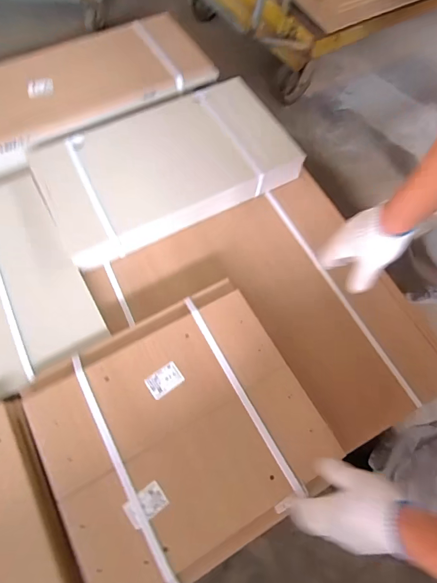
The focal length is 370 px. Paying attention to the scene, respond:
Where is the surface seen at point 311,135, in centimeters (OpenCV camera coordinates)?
(34.8, -58.0, 137.4)

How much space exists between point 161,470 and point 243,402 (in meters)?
0.173

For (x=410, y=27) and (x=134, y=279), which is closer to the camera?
(x=134, y=279)

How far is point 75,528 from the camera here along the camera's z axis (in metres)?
0.556

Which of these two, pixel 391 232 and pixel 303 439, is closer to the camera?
pixel 391 232

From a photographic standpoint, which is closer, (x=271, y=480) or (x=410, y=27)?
(x=271, y=480)

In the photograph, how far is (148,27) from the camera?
99.2 cm

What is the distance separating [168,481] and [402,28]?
5.845 ft

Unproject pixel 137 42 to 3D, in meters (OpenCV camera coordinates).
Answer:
(-0.215, -0.664, 0.984)

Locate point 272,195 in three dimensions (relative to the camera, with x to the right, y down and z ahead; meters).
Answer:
(0.133, -0.235, 0.905)

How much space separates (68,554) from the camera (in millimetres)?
544

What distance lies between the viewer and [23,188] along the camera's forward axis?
0.822 metres

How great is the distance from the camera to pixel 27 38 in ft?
5.240

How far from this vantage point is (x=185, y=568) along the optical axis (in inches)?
21.59

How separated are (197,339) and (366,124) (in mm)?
1214

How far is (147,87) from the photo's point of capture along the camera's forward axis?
3.060 feet

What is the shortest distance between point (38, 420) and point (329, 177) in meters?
1.087

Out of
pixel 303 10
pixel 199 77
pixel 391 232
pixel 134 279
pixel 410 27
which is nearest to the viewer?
pixel 391 232

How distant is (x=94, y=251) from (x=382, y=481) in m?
0.630

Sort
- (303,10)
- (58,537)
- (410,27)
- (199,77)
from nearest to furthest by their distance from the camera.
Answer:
(58,537) → (199,77) → (303,10) → (410,27)

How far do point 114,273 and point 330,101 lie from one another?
117.0 cm

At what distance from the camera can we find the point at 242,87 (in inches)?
36.68

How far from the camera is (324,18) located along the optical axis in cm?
118.9
